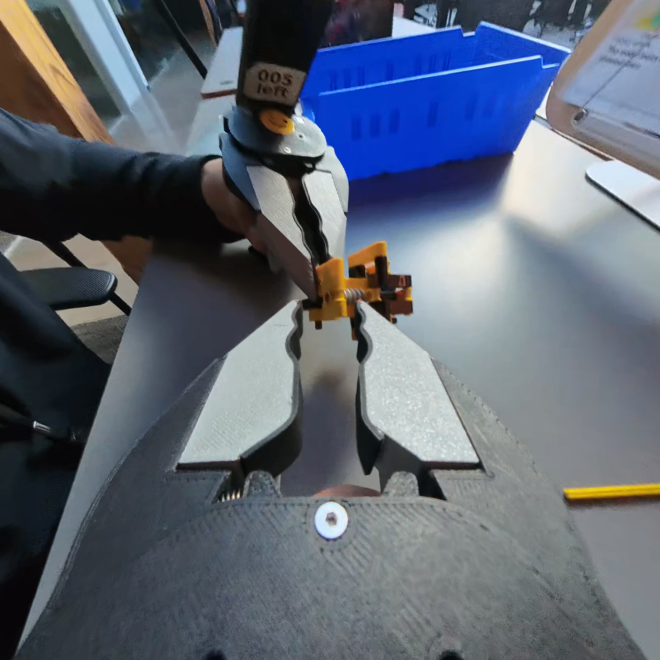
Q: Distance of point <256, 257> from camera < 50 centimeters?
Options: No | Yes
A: Yes
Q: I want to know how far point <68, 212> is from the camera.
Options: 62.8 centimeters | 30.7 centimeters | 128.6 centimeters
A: 30.7 centimeters
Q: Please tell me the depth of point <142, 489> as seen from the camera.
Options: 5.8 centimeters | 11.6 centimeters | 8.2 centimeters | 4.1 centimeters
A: 5.8 centimeters
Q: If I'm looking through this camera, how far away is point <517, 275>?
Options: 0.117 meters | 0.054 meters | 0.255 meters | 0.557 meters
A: 0.255 meters
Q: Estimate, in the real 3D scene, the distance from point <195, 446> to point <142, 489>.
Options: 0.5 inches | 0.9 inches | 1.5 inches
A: 0.5 inches
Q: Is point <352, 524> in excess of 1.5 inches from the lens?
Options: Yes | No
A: Yes
